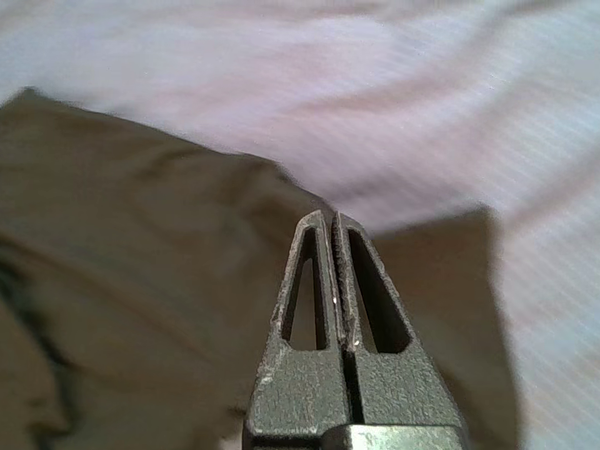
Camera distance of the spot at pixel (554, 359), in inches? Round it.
The distance between the lens and the spot at pixel (554, 359) is 9 in.
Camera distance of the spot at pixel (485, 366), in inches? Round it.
The distance between the lens and the spot at pixel (485, 366) is 10 in.
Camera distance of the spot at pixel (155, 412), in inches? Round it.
The distance between the lens and the spot at pixel (155, 412) is 11 in.
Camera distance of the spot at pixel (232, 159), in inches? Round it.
The distance between the lens and the spot at pixel (232, 159) is 11 in.
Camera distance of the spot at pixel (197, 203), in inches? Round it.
The distance between the lens and the spot at pixel (197, 203) is 11 in.
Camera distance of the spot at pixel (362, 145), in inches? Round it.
The distance between the lens and the spot at pixel (362, 145) is 11 in.
